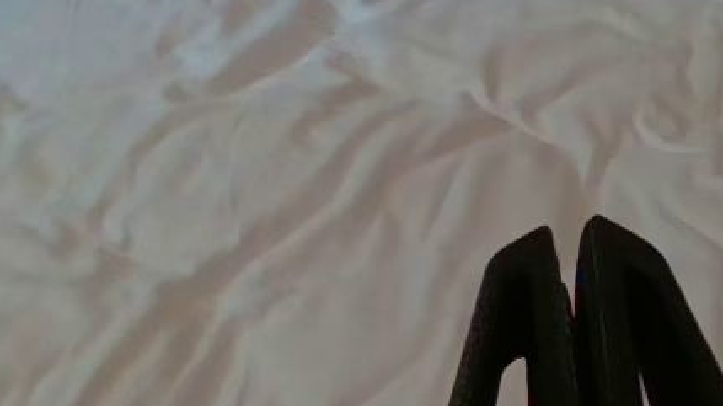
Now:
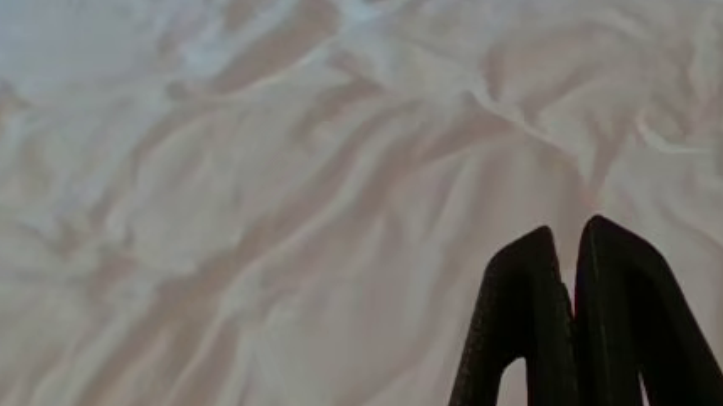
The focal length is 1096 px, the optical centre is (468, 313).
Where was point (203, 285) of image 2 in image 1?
[200, 286]
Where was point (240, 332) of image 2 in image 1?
[238, 333]
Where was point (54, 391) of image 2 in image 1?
[52, 392]
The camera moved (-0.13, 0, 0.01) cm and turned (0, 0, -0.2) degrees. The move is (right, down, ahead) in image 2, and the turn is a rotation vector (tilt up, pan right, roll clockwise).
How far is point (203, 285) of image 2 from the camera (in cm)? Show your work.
Match in image 1: (200, 286)
Lens distortion: small
Without the rotation = (200, 286) rotated by (0, 0, 0.2) degrees = (200, 285)
Parallax in x = 200 - 203 = -3 px, too small to triangulate
Depth ≈ 48.4 cm
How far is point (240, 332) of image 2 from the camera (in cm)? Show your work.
Match in image 1: (238, 333)
Lens distortion: small
Without the rotation = (238, 333) rotated by (0, 0, 0.2) degrees = (238, 332)
Parallax in x = 238 - 240 = -2 px, too small to triangulate
Depth ≈ 46.7 cm
